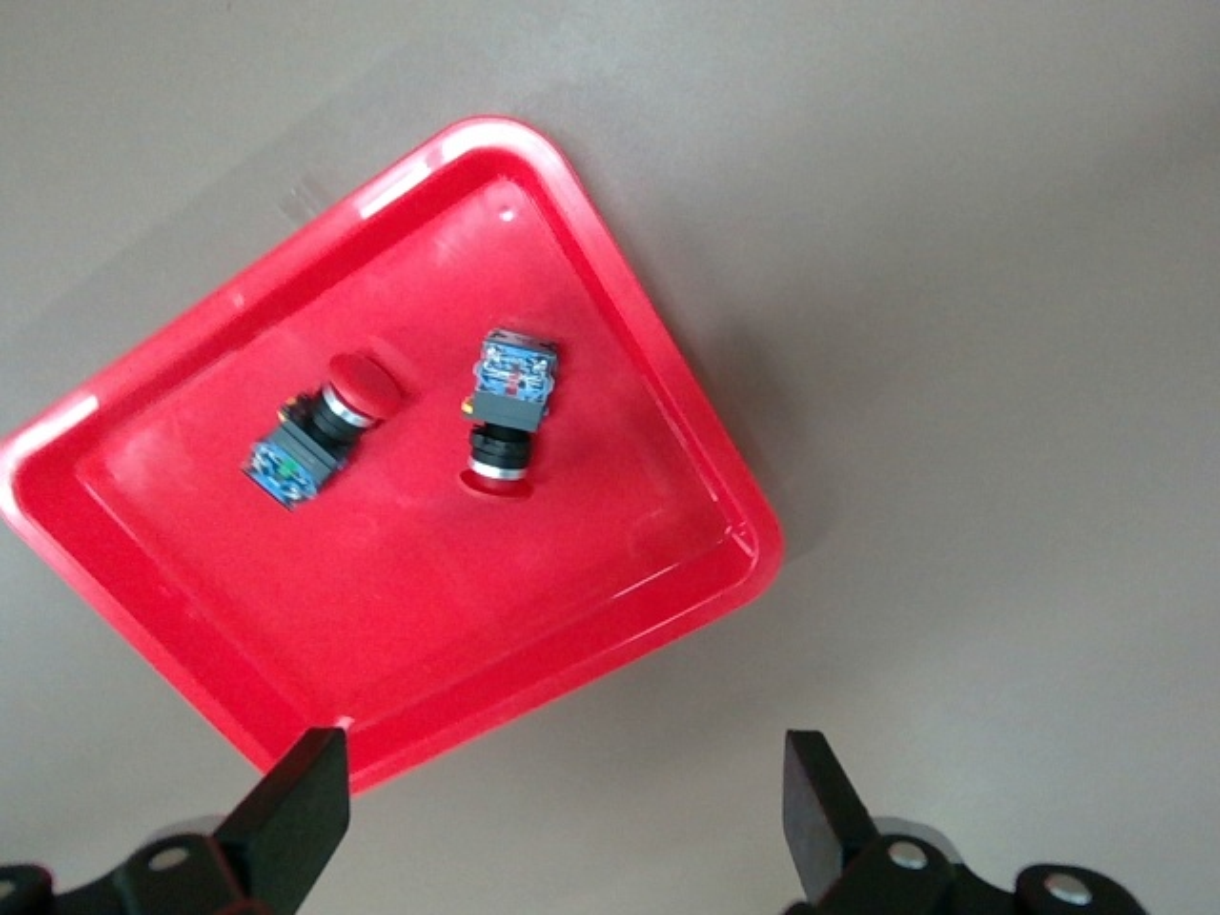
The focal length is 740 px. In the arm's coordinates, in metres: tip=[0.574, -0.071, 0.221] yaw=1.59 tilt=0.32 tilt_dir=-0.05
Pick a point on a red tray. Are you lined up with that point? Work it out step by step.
Red tray: pixel (412, 609)
Going straight down, the gripper lands at: (605, 411)
Error right in the picture: about -0.111 m
Error up in the picture: about -0.115 m
Picture right, in the arm's axes = (cos(yaw), sin(yaw)) = (cos(1.59), sin(1.59)) = (-0.019, 1.000)
Picture up, in the arm's axes = (-sin(yaw), cos(yaw)) = (-1.000, -0.019)
Move = error right * picture right + error up * picture up = -0.111 * (-0.019, 1.000) + (-0.115) * (-1.000, -0.019) = (0.117, -0.109) m
Target = tip + move = (0.574, -0.071) + (0.117, -0.109) = (0.691, -0.180) m
Distance to move = sqrt(0.117^2 + (-0.109)^2) = 0.160 m
Lined up (within 0.02 m)? 0.160 >= 0.02, so no
